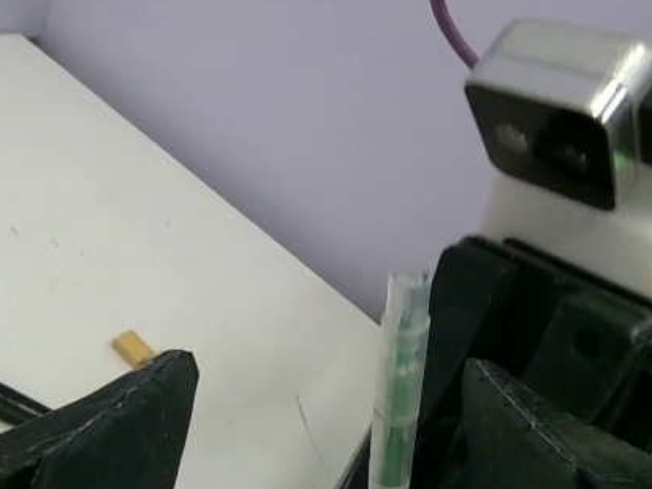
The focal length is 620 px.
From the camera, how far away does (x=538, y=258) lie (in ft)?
0.582

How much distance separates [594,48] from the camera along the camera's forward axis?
14.8 centimetres

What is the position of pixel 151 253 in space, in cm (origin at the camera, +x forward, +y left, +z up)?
(69.8, 19.3, -1.2)

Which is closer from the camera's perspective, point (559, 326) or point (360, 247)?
point (559, 326)

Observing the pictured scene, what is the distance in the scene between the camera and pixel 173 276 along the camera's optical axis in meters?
0.689

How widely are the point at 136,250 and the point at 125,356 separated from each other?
160 mm

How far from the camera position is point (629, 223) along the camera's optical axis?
0.538 ft

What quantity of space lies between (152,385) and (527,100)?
0.109m

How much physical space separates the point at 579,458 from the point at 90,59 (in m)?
0.964

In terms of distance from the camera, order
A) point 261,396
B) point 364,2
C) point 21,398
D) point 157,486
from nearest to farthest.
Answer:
1. point 157,486
2. point 21,398
3. point 261,396
4. point 364,2

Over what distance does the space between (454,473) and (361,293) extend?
0.724 m

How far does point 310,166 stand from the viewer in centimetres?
84.7

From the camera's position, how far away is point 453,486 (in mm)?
153

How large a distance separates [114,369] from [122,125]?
425mm

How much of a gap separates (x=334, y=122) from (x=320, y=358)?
0.304 metres

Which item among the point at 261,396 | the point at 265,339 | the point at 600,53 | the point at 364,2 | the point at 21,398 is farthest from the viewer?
the point at 364,2

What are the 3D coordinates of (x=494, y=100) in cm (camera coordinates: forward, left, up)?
(16.1, -4.3, 3.7)

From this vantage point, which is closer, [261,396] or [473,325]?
[473,325]

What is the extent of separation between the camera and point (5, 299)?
1.800 feet

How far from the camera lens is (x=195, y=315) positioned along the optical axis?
65.9 centimetres

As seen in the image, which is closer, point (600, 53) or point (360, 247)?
point (600, 53)

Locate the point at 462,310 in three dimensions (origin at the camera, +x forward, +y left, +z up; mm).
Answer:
(170, -38, -19)

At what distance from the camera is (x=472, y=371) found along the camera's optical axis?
134mm
